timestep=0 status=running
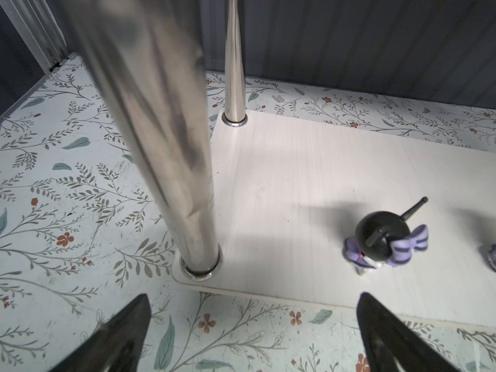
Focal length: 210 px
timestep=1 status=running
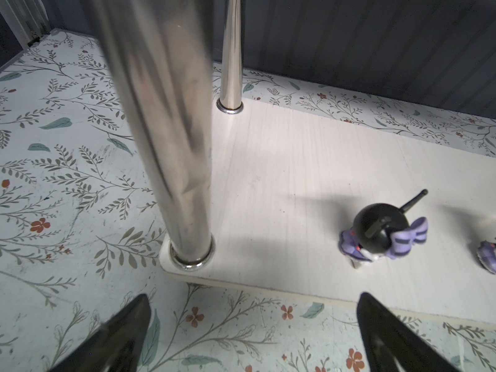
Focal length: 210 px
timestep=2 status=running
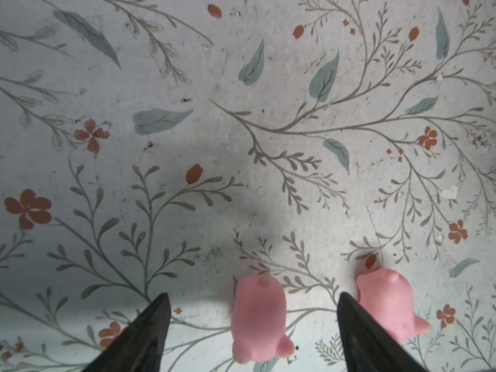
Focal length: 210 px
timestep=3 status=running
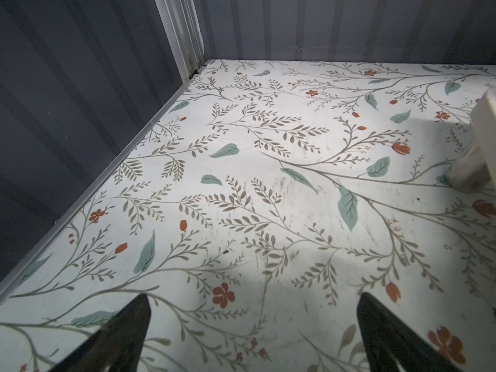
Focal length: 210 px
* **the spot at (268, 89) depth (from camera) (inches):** 11.4
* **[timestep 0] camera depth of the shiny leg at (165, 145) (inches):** 2.3
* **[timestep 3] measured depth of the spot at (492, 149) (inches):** 4.5
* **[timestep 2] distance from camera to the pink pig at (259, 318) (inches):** 4.3
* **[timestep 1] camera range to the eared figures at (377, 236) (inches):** 5.1
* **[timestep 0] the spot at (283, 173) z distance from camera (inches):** 8.3
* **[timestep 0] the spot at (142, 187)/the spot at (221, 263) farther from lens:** spot at (142, 187)
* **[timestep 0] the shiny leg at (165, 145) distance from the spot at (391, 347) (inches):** 3.8
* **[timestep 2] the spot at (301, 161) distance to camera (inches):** 5.2
